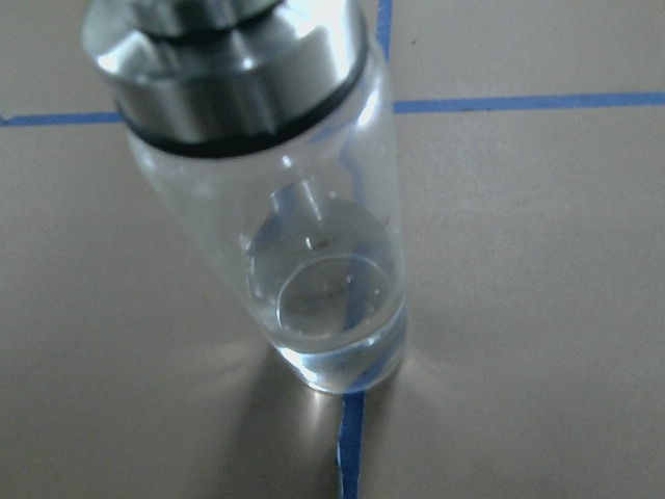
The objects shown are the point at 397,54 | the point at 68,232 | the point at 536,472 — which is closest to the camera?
the point at 536,472

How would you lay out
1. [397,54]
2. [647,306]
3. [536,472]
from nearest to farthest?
[536,472] < [647,306] < [397,54]

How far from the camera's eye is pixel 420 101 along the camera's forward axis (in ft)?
0.965

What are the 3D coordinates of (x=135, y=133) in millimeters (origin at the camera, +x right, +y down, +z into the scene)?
(-39, -23, 95)

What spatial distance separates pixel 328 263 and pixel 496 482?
115 mm

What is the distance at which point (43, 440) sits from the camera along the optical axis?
0.723ft

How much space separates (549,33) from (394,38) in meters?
0.099

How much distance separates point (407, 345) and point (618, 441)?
0.091m

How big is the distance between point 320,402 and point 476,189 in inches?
5.38

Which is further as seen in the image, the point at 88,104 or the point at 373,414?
the point at 88,104

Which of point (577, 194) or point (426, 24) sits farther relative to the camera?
point (426, 24)

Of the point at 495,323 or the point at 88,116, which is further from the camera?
the point at 88,116

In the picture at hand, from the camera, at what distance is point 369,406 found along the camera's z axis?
209mm

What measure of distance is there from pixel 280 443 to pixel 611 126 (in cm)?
24.1

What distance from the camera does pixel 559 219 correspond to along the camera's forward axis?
24.2cm

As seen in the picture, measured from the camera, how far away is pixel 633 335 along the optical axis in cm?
20.9

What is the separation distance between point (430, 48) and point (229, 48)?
269 millimetres

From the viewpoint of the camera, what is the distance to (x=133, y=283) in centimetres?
25.7

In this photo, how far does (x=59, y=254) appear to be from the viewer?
0.274 m

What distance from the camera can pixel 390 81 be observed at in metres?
0.306

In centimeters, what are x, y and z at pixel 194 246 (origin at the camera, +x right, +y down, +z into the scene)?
(-7.6, -0.1, 26.4)

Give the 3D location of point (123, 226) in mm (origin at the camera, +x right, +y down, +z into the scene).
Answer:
(-122, -13, 278)

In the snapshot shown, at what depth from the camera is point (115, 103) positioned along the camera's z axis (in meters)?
0.333
